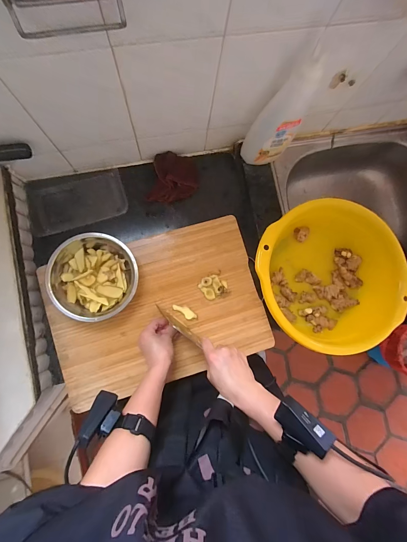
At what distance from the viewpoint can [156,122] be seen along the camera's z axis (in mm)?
509

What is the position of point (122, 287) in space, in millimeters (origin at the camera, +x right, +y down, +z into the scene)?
(-168, 35, 547)

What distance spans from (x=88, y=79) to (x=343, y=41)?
1.232ft

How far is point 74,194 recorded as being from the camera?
23.31 inches

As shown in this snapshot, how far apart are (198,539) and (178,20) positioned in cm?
52.8

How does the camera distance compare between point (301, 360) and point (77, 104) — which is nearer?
point (77, 104)

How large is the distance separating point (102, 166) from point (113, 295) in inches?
11.47

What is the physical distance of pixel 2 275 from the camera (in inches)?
21.10

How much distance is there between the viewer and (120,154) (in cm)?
57.6

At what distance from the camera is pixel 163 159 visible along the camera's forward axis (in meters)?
0.60

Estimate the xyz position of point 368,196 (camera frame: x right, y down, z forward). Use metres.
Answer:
(0.508, -0.230, 0.811)

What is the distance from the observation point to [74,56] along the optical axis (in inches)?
14.06

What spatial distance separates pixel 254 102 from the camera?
0.49 m

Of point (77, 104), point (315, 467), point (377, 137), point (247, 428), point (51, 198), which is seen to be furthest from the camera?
point (377, 137)

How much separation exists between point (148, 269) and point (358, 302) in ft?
1.55

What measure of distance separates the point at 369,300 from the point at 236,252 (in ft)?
1.01

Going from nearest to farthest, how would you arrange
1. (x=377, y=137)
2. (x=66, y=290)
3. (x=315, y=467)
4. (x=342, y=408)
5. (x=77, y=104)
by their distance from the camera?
(x=315, y=467), (x=77, y=104), (x=66, y=290), (x=377, y=137), (x=342, y=408)

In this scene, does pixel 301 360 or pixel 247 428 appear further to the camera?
pixel 301 360

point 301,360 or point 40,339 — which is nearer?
point 40,339

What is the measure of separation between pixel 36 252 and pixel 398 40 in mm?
767

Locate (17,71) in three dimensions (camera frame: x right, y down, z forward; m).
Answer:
(-0.250, -0.268, 0.354)

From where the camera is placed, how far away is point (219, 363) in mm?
435

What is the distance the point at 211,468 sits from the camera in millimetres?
330
